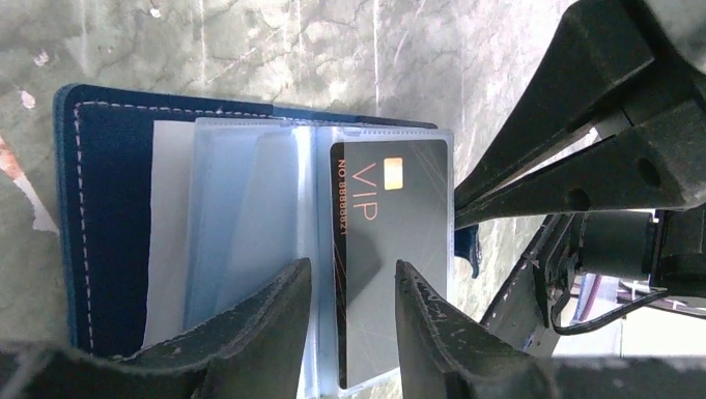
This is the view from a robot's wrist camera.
What is the depth value of the navy card holder at pixel [102, 223]? A rough figure will do.
4 inches.
At what distance from the camera does the black credit card at pixel [392, 223] appear? A rough figure will do.
6 inches.
Please compare point [165, 202] and point [660, 284] and say which is nearer to the camera.
Point [165, 202].
Point [519, 237] or point [601, 342]: which one is nearer the camera?
Point [519, 237].
Find the real distance, not the image one, between the black credit card at pixel [392, 223] and point [601, 342]. A rough figure will do.
24 inches.
What's the length of the vector from point [660, 284] to point [31, 222]? A rough figure will do.
16 inches.
